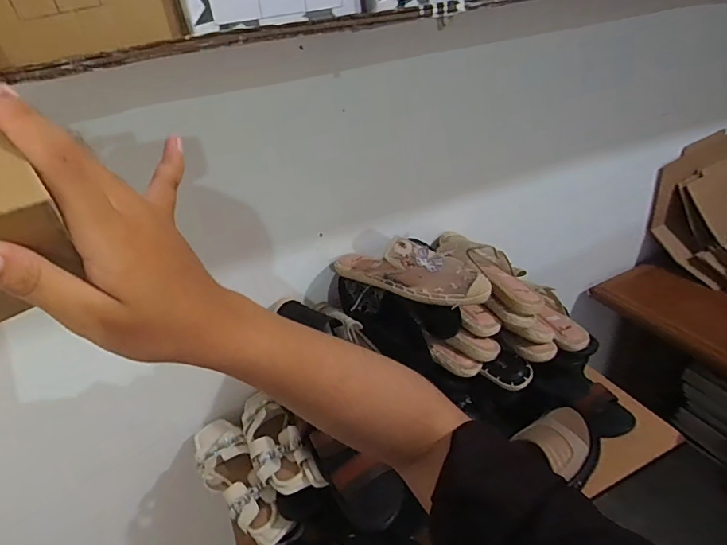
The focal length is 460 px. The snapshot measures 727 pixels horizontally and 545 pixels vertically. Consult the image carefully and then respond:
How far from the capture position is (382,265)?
0.772 m

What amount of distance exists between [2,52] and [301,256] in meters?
0.548

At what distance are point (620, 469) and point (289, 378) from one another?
757 millimetres

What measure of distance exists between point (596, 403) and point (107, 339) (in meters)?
0.844

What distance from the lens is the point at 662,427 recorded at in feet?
2.659

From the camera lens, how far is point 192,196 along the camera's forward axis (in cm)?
67.9

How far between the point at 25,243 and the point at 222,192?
0.542m

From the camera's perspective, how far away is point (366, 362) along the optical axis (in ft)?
1.040

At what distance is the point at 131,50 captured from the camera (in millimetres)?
309

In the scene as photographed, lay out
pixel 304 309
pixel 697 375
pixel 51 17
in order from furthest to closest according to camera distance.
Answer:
pixel 697 375 → pixel 304 309 → pixel 51 17

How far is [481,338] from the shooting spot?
74.4 centimetres

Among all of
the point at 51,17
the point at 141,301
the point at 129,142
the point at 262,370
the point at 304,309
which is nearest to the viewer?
the point at 141,301

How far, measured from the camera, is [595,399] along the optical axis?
0.832 m

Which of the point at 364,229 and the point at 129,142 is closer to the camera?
the point at 129,142

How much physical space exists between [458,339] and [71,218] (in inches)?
25.11

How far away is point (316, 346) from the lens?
293 mm

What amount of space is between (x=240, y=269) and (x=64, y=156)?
0.601m

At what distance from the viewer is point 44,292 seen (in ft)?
0.618

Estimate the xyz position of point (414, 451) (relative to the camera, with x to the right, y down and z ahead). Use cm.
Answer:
(3.6, 12.9, 32.9)

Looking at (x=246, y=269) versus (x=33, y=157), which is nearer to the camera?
(x=33, y=157)

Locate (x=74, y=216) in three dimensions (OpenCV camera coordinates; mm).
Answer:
(-121, -24, 189)

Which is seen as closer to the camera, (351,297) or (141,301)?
(141,301)

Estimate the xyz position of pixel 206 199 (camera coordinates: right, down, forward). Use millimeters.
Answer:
(-241, -112, 696)
